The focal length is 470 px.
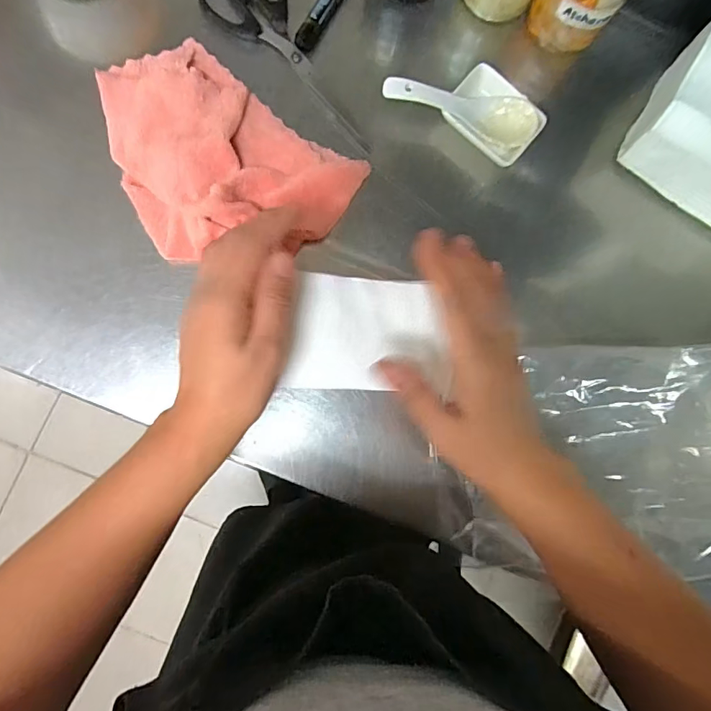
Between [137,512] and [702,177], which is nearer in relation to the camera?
[137,512]

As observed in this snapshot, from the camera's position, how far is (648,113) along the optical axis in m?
0.424

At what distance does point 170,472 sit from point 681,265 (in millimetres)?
674

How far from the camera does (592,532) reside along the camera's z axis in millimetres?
278

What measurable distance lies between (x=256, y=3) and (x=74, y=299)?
0.301 metres

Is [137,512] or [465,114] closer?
[137,512]

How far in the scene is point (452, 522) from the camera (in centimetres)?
38.1

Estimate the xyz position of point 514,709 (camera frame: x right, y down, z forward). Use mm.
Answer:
(71, 158, 209)

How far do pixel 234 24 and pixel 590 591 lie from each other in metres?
0.509

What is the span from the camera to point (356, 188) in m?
0.399

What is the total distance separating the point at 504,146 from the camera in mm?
408

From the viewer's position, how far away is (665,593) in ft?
0.911

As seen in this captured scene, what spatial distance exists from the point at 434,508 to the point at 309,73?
39.0 centimetres

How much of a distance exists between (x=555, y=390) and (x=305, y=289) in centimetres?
23.0

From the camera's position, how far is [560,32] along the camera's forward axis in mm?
416

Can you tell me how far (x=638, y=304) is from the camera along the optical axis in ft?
2.426

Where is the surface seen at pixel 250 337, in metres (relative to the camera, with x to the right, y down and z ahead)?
(-0.061, -0.011, 0.269)

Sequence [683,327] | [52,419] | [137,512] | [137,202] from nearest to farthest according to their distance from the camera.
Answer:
1. [137,512]
2. [137,202]
3. [683,327]
4. [52,419]

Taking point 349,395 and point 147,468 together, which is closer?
point 147,468

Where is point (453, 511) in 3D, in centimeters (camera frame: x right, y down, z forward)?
(8.0, 12.8, 38.2)

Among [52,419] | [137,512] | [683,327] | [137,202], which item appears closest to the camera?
[137,512]

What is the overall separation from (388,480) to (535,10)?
1.428 feet

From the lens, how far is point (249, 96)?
401 mm
